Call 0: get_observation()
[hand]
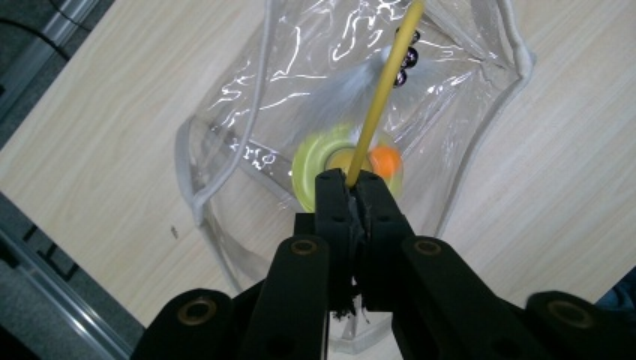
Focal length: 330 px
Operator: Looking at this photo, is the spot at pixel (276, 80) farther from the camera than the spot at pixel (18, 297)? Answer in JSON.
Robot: {"result": false}
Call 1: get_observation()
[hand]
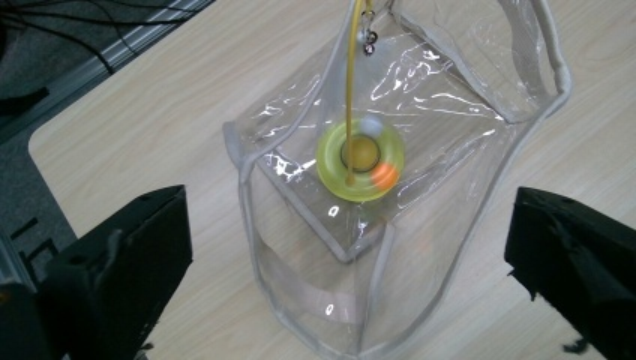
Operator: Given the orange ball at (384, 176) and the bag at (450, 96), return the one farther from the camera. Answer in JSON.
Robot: {"result": "bag"}
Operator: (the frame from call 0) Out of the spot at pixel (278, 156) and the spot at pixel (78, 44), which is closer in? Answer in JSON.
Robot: {"result": "spot at pixel (278, 156)"}
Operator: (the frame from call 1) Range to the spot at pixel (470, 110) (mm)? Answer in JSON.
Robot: {"result_mm": 368}
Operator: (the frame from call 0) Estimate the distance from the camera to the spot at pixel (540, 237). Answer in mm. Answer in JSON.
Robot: {"result_mm": 339}
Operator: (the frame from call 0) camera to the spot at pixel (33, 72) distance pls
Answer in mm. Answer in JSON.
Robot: {"result_mm": 1029}
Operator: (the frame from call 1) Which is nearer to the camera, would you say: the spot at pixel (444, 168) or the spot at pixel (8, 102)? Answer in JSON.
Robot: {"result": "spot at pixel (444, 168)"}
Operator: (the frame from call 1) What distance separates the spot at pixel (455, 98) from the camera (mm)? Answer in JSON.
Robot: {"result_mm": 371}
